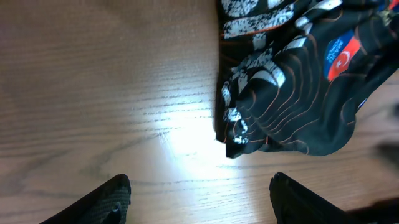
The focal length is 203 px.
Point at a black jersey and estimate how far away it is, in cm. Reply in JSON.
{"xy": [293, 93], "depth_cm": 14.4}
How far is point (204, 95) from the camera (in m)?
0.201
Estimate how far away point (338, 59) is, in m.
0.156
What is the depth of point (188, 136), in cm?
21.9
